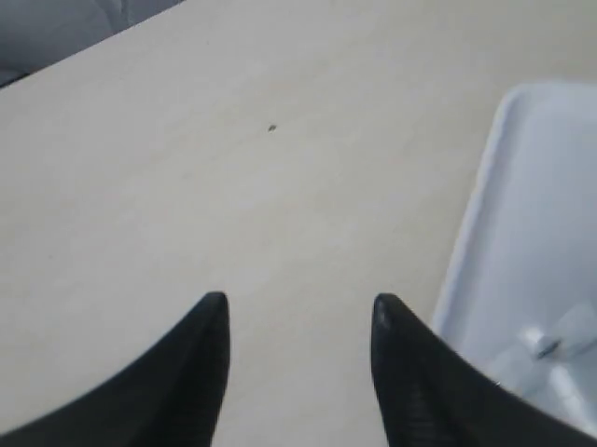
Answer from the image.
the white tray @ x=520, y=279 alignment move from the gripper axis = 12.7 centimeters to the right, 6.3 centimeters down
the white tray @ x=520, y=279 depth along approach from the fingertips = 13.4 centimeters
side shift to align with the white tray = 12.7 centimeters to the right
